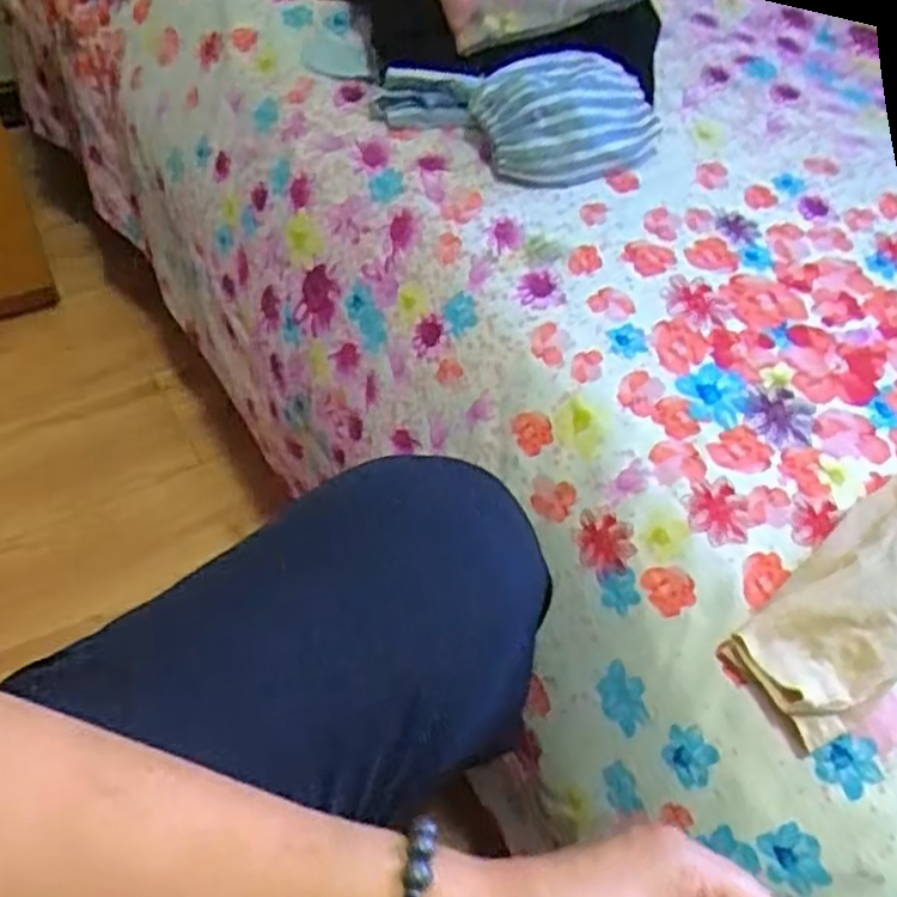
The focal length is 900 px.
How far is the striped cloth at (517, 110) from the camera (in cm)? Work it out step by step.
Endpoints: (376, 115), (643, 90)
Actual span: about 18.7 cm
Span in the image = sqrt((643 - 376)^2 + (115 - 90)^2) = 268 px
Distance from the camera = focal length * actual span / span in the image = 900 * 18.7 / 268 = 62.8 cm
